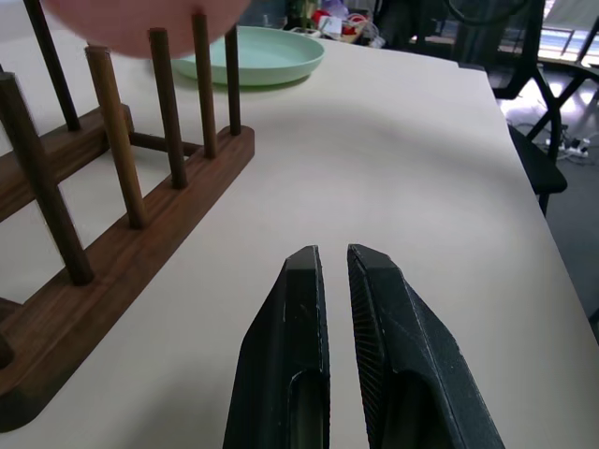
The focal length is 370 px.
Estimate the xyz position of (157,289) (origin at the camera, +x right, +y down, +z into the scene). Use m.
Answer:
(-0.066, 0.030, 0.171)

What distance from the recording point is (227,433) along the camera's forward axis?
5.5 centimetres

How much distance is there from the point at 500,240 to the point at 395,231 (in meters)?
0.07

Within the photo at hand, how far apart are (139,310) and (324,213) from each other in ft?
0.38

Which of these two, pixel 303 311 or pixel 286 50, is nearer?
pixel 303 311

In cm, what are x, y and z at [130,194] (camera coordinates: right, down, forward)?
(-7.6, -1.4, 16.6)

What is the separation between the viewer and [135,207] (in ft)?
0.56

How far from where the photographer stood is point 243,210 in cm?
22.3

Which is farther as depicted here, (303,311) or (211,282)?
(211,282)

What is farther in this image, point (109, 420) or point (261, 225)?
point (261, 225)

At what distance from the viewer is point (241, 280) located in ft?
0.59

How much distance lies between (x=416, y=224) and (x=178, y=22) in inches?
7.14

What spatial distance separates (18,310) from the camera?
13.8 centimetres

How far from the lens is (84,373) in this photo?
137 mm

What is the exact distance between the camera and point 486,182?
0.909 feet

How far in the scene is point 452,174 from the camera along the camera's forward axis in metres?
0.28

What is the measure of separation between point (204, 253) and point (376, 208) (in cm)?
11.1
